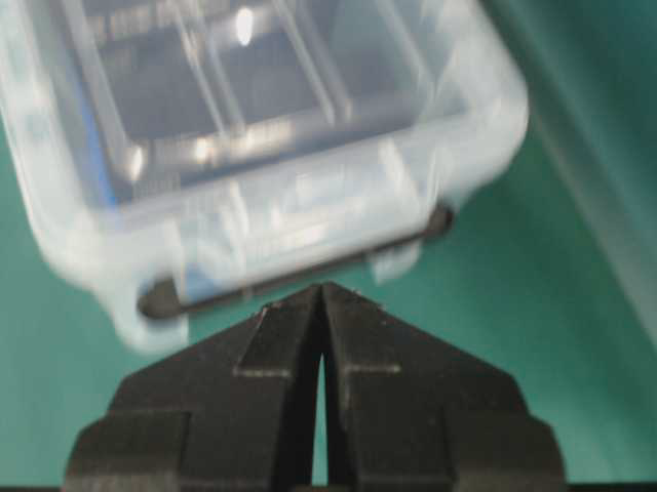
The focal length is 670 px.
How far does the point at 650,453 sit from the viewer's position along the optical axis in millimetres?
383

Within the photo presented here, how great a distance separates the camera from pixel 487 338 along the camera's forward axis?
394 mm

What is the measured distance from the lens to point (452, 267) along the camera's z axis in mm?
405

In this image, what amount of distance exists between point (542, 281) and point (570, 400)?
7.2 cm

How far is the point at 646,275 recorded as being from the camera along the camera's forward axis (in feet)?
1.361

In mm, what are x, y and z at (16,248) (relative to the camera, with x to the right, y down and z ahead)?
(-176, -4, 383)

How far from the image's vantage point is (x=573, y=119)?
44.5 centimetres

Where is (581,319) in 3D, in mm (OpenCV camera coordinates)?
(156, 39, 403)

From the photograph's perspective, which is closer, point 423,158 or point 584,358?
point 423,158

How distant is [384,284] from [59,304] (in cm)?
18.7

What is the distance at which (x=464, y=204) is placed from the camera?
1.373ft

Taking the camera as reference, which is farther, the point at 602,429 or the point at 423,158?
the point at 602,429

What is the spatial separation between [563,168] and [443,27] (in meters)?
0.169

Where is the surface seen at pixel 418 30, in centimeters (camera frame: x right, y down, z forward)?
(4.6, -11.0, 32.6)

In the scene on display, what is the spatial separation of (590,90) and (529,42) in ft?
0.177

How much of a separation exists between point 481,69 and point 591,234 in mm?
172

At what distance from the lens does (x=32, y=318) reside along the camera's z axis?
371 mm

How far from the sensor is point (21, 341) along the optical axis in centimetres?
36.6

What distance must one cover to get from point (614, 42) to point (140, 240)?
0.369m

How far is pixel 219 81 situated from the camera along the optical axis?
391 mm
